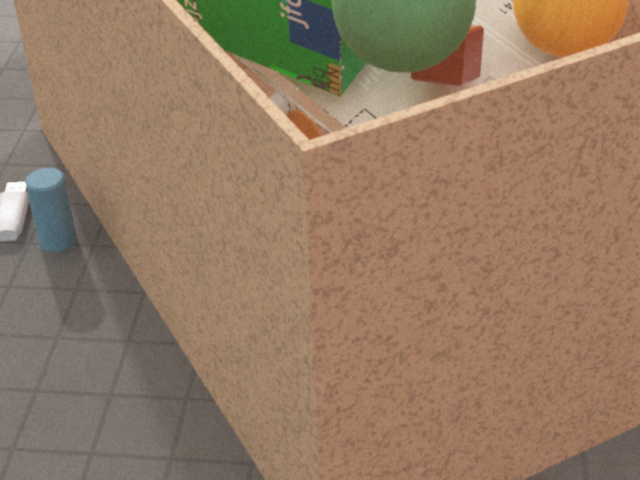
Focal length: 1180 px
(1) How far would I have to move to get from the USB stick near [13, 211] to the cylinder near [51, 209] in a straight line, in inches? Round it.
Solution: Approximately 2 inches
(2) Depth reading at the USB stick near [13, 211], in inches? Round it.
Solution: Approximately 28 inches
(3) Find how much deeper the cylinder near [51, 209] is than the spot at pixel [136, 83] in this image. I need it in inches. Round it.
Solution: Approximately 5 inches
